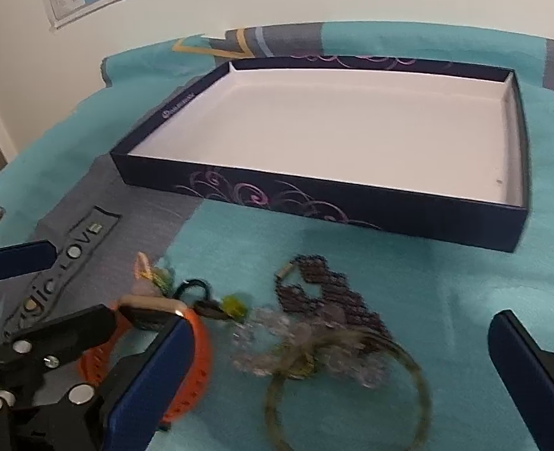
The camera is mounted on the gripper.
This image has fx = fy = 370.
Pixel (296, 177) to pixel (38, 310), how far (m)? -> Somewhere around 0.199 m.
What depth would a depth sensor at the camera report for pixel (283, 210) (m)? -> I'd estimate 0.221 m.
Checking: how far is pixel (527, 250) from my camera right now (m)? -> Around 0.158 m.
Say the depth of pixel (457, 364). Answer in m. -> 0.130 m.
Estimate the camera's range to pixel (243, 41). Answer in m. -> Estimated at 0.437 m.
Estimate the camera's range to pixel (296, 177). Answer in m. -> Looks like 0.195 m.
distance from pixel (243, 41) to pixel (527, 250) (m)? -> My estimate is 0.419 m.
